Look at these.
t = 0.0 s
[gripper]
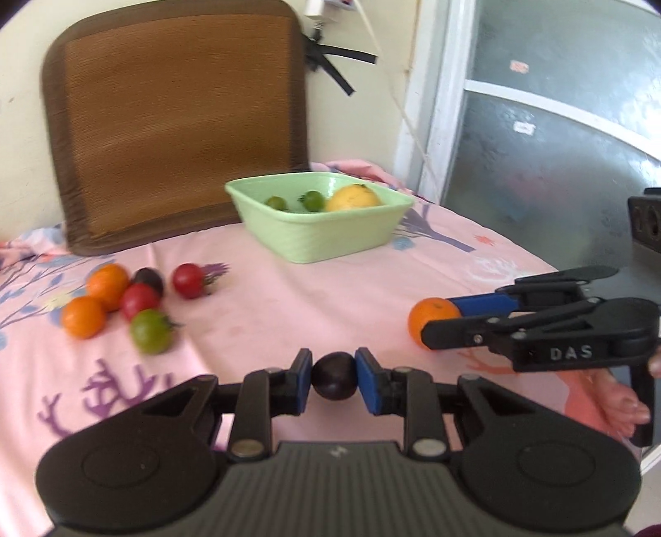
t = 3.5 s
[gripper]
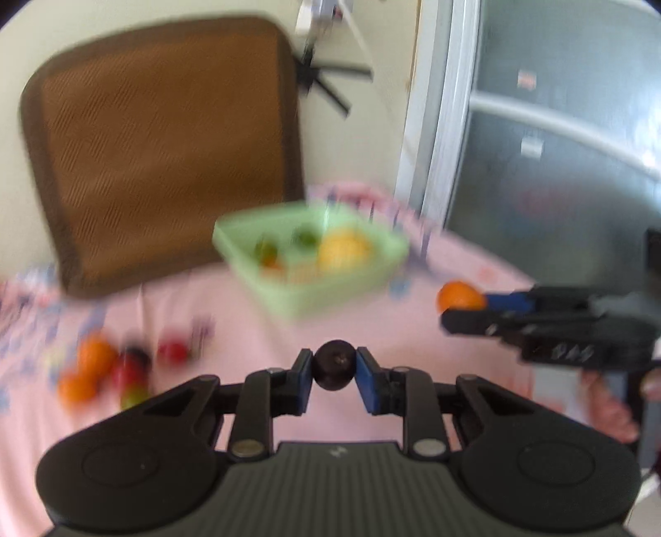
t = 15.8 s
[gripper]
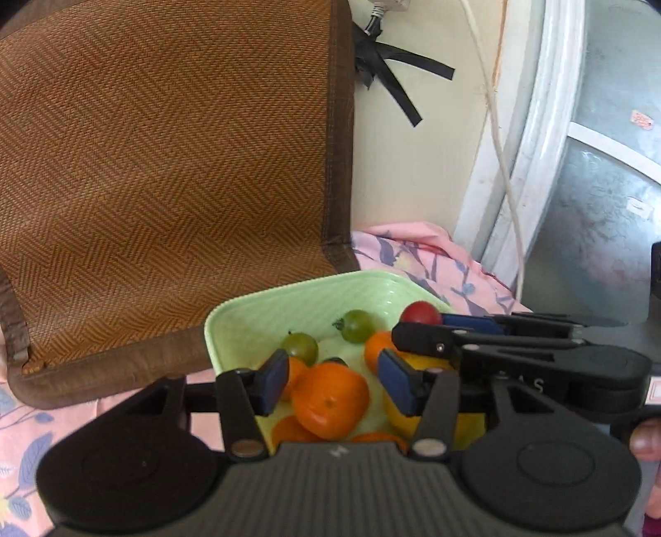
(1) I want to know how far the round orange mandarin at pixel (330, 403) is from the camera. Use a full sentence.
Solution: The estimated depth of the round orange mandarin at pixel (330, 403) from the camera is 14.1 cm.
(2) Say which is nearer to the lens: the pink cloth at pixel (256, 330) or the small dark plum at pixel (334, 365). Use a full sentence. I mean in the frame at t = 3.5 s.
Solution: In the comparison between the pink cloth at pixel (256, 330) and the small dark plum at pixel (334, 365), the closer to the camera is the small dark plum.
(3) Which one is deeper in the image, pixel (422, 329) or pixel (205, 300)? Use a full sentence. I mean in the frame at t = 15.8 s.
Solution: Of the two, pixel (205, 300) and pixel (422, 329), the farther is pixel (205, 300).
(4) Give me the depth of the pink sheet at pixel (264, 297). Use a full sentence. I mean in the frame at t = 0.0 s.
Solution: The pink sheet at pixel (264, 297) has a depth from the camera of 23.4 cm.
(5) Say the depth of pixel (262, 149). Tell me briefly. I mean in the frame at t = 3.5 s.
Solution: From the lens, pixel (262, 149) is about 41.7 cm away.
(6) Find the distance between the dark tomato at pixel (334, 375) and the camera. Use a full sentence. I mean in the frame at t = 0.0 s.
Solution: The dark tomato at pixel (334, 375) has a depth from the camera of 13.0 cm.
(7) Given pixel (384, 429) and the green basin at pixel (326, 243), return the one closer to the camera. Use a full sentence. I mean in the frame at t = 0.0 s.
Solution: Looking at pixel (384, 429) and the green basin at pixel (326, 243), the camera sits closer to pixel (384, 429).
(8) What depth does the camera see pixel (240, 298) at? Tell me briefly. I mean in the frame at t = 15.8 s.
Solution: Pixel (240, 298) lies at roughly 21.0 cm from the camera.
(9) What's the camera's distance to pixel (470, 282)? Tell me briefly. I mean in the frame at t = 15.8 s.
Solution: The range from the camera to pixel (470, 282) is 37.1 cm.
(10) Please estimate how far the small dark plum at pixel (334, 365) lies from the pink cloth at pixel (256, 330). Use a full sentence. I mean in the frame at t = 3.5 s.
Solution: Between the small dark plum at pixel (334, 365) and the pink cloth at pixel (256, 330), the distance is 14.5 cm.
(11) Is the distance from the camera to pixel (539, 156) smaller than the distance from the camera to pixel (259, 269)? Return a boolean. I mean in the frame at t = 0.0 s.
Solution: false
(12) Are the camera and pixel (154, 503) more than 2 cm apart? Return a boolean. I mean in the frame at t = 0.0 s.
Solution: true
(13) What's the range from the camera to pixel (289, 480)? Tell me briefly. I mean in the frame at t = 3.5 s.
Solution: The distance from the camera to pixel (289, 480) is 4.8 cm.
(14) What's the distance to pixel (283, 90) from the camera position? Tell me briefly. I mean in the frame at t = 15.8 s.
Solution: The z-distance from the camera to pixel (283, 90) is 22.1 cm.
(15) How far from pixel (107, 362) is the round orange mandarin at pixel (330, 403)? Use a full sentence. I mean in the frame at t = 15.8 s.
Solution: The real-world distance between the round orange mandarin at pixel (330, 403) and pixel (107, 362) is approximately 18.2 cm.
